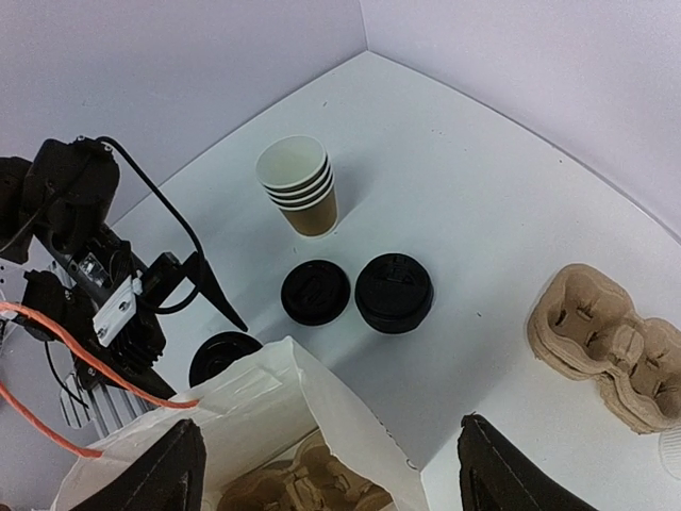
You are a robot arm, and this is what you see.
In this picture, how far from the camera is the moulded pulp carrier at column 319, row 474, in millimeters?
approximately 332 mm
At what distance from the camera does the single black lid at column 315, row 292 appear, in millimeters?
approximately 452 mm
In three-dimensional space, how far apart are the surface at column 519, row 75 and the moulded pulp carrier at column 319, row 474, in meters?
approximately 0.636 m
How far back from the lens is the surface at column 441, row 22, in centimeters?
approximately 54.8 cm
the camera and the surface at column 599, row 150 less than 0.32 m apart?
no
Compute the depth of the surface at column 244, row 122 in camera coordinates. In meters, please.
approximately 0.690 m
